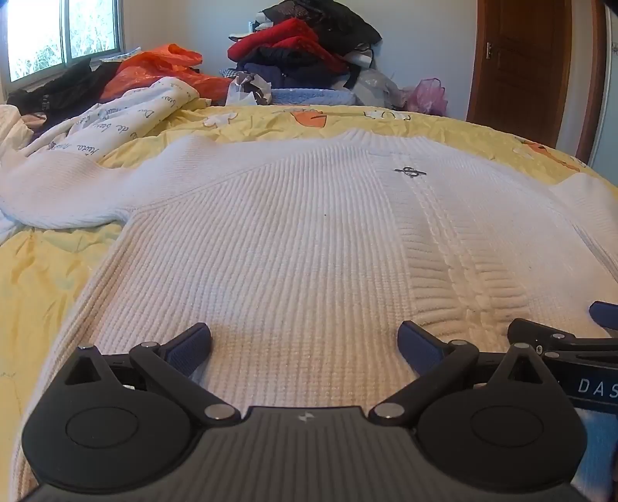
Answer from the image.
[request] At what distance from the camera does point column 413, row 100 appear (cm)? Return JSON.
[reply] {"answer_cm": 167.2}
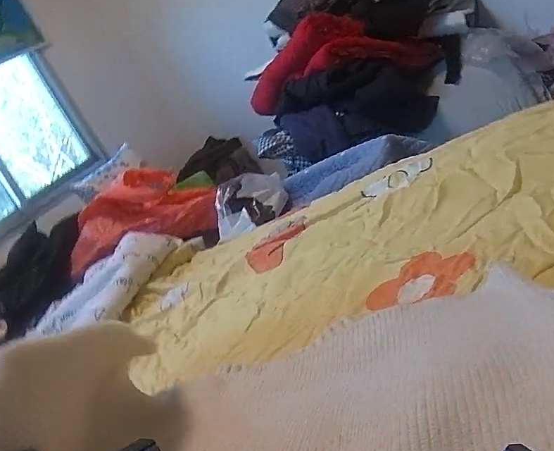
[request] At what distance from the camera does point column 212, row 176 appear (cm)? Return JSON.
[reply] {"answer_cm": 279.2}
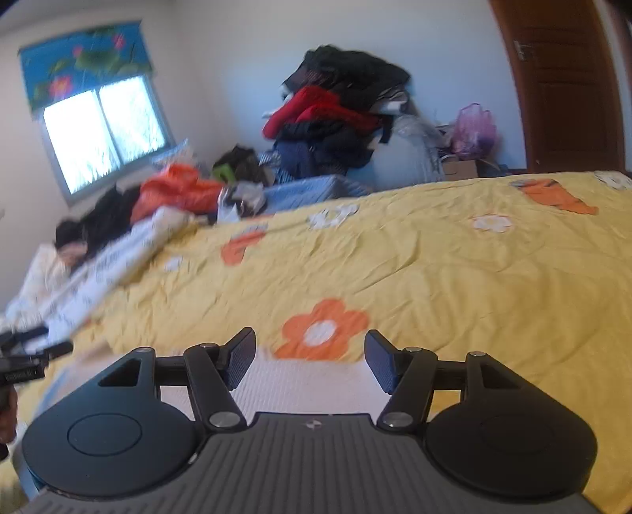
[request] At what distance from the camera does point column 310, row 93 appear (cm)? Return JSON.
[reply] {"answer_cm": 141.4}
